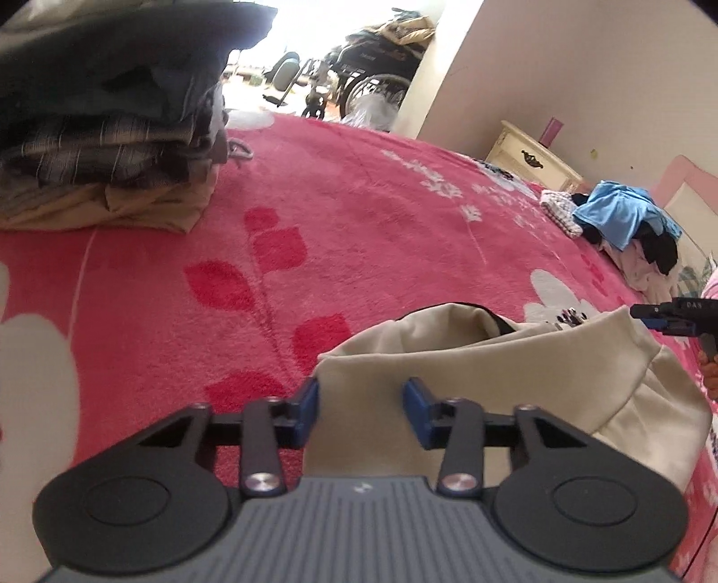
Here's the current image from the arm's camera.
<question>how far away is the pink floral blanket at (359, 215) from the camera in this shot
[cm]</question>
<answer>about 33.0 centimetres</answer>
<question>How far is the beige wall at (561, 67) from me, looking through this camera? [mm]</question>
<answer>about 1253 millimetres</answer>
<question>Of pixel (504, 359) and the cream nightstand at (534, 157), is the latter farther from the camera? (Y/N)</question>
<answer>Y</answer>
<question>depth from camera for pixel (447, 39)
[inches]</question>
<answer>about 50.6 inches</answer>
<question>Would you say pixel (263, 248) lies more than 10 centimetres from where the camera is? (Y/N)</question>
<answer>Y</answer>
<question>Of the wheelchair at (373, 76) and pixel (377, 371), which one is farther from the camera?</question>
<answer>the wheelchair at (373, 76)</answer>
